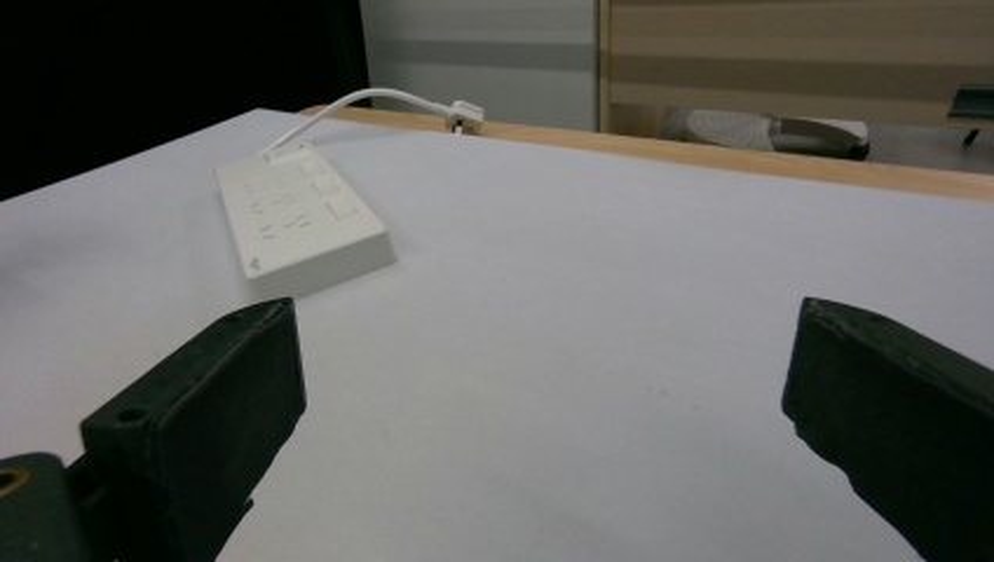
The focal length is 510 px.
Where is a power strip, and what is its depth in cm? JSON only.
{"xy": [312, 237], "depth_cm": 31.2}
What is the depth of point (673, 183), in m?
0.374
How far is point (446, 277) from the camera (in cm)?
30.5
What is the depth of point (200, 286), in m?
0.327
